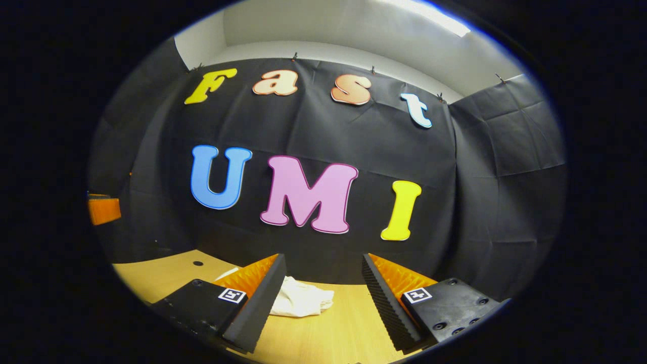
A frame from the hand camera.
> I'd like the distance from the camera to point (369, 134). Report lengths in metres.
Looks like 0.656 metres.
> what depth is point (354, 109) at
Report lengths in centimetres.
66.4 centimetres.
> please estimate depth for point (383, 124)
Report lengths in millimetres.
668 millimetres.
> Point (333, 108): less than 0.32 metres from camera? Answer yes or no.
No
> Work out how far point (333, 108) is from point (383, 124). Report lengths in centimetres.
24.5 centimetres or so.
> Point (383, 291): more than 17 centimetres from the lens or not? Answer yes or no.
No
